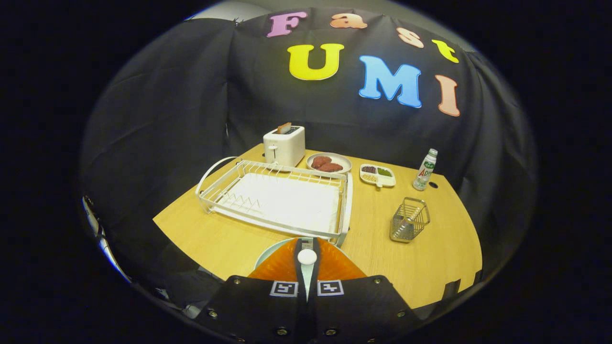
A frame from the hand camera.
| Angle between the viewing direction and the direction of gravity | 60° |
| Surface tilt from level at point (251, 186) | 7° |
